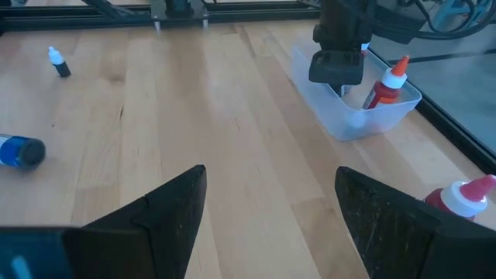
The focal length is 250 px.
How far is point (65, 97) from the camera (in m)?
0.387
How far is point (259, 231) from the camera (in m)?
0.270
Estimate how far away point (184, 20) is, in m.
0.568
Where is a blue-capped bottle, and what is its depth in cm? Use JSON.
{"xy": [21, 149], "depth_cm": 27.9}
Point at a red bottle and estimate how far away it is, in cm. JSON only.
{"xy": [386, 89], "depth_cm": 35.2}
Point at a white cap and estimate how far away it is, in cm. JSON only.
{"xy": [54, 54], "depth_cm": 39.0}
